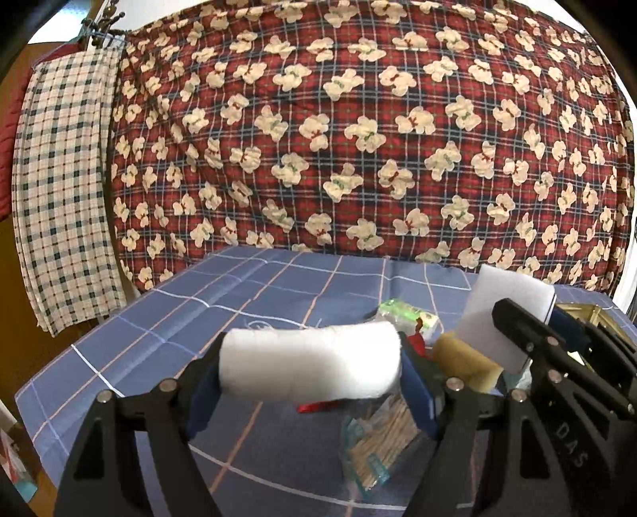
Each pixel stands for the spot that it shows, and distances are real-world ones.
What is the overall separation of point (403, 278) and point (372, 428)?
31.9cm

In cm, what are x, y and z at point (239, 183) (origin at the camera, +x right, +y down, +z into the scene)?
(-16.1, -20.0, 50.5)

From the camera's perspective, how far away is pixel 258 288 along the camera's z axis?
1.240 ft

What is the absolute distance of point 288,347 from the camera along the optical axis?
3.62 inches

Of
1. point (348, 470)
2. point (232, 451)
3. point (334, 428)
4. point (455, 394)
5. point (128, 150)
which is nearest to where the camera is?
point (455, 394)

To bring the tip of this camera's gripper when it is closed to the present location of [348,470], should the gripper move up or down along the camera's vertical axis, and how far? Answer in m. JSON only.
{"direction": "down", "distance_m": 0.092}

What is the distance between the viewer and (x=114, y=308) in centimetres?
66.4

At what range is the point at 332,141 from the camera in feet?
1.358

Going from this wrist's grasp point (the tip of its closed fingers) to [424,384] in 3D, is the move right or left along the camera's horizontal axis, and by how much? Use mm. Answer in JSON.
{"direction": "right", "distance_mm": 41}

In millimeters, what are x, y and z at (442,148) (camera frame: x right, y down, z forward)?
(247, -233, 368)

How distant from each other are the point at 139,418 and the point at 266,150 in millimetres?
500

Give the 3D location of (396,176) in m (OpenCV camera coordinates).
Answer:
(0.161, -0.181, 0.418)

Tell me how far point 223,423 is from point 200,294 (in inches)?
9.23

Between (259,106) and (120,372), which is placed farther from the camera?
(259,106)

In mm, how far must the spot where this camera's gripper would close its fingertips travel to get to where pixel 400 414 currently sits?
91

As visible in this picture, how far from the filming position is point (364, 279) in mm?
415

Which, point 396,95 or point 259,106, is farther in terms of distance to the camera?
point 259,106

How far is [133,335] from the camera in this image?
0.244m

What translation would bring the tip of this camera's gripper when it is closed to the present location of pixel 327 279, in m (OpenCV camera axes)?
(0.027, -0.022, 0.286)

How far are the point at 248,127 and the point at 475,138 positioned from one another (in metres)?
0.465

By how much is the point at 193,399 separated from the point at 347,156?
0.453 meters

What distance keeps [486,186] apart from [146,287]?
3.227 ft

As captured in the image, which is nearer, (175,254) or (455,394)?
(455,394)

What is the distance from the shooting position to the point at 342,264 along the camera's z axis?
0.478 metres

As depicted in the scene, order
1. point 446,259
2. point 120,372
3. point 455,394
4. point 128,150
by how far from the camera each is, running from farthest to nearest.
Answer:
1. point 128,150
2. point 446,259
3. point 120,372
4. point 455,394

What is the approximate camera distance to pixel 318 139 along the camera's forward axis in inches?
16.47

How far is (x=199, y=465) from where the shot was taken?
4.70 inches
